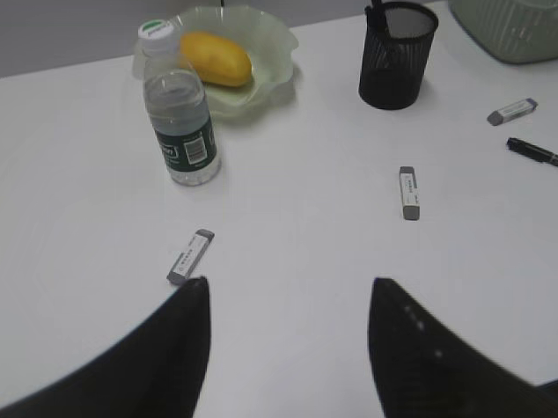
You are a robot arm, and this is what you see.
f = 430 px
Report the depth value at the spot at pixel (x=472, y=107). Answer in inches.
21.7
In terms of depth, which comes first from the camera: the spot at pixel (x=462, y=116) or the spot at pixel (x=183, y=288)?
spot at pixel (x=183, y=288)
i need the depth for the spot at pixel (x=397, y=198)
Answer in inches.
18.4
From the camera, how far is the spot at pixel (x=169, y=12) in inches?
23.9
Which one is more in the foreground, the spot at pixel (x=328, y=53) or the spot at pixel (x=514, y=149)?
spot at pixel (x=514, y=149)
